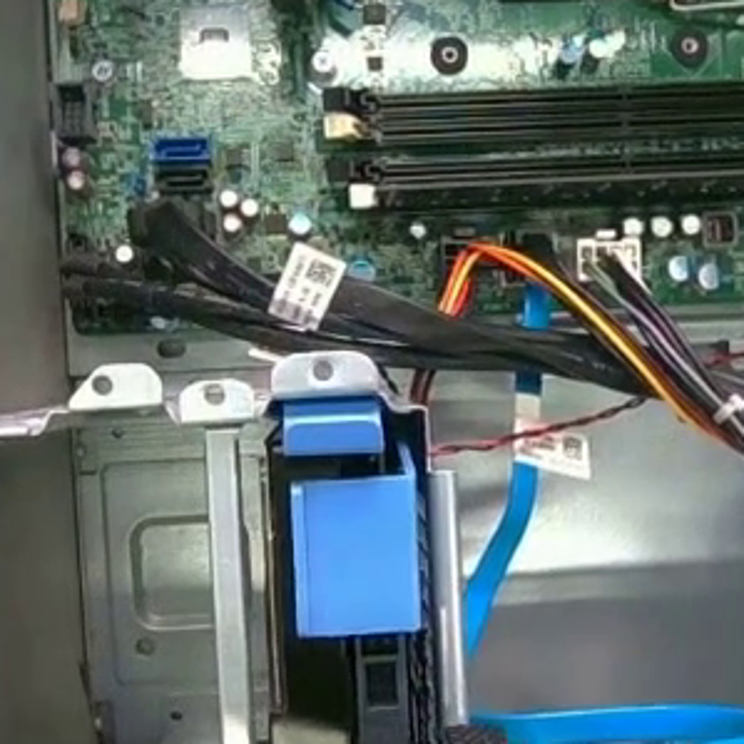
gripper opening for the blue bracket at x=359, y=553: 0.8 inches.
the blue bracket at x=359, y=553 len: 1.6 inches.
measured distance the motherboard at x=364, y=21 to the board at x=172, y=43: 2.3 inches.
depth of the motherboard at x=364, y=21: 11.9 inches.
